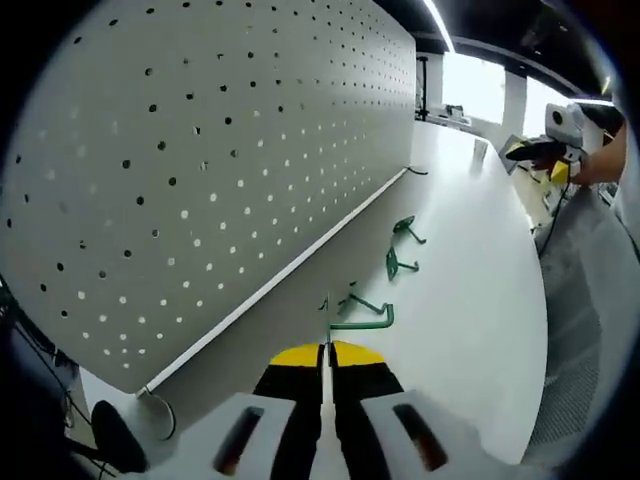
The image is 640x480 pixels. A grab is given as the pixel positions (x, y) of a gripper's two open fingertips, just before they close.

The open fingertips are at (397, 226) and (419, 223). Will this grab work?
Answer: No

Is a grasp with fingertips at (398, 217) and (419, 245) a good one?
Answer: Yes

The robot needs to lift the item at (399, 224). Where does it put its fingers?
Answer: [[393, 223], [422, 234]]

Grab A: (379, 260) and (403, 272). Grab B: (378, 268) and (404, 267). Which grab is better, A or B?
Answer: B

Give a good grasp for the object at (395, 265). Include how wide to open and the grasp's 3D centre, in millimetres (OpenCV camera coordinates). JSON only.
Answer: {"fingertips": [[379, 265], [402, 264]], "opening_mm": 29, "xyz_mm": [82, 25, 247]}

